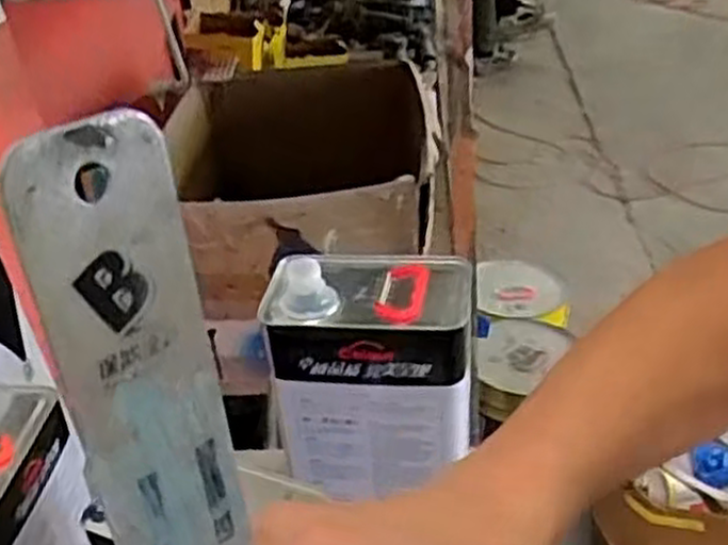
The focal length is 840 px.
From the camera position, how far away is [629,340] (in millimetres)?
356

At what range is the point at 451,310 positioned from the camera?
68.2 cm

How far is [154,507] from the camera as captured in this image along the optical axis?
0.168 m

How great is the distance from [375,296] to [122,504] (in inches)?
21.38

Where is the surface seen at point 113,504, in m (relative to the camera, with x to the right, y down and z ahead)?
(-0.050, 0.047, 0.162)

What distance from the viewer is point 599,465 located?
0.296m

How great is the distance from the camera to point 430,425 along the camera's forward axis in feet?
2.288

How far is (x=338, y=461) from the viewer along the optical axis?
0.732 metres

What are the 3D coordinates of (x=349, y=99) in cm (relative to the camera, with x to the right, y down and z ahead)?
(-2.5, -26.6, 142.3)

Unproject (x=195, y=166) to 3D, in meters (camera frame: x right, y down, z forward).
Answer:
(-0.301, -0.177, 1.543)

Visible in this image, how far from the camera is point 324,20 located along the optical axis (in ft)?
8.355

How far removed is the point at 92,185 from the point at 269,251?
950mm

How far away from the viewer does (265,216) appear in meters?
1.075

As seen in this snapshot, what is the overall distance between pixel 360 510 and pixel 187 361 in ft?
0.316

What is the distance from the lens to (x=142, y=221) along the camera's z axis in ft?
0.515
